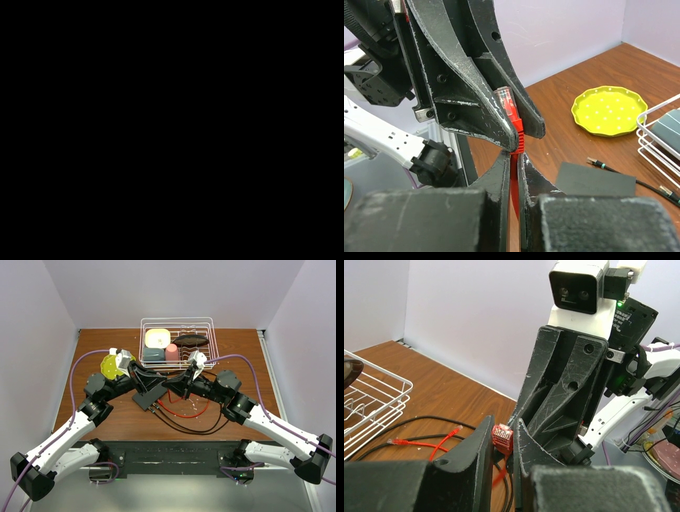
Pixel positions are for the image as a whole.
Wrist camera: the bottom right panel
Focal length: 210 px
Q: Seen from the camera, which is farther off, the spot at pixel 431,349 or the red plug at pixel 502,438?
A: the spot at pixel 431,349
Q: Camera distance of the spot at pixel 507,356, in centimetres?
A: 80.6 centimetres
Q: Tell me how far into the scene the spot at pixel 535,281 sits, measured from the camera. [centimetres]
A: 65.9 centimetres
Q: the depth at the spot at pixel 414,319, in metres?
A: 0.850 metres
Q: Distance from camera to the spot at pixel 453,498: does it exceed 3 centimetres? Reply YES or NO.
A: YES
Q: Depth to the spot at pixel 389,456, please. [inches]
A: 18.2 inches
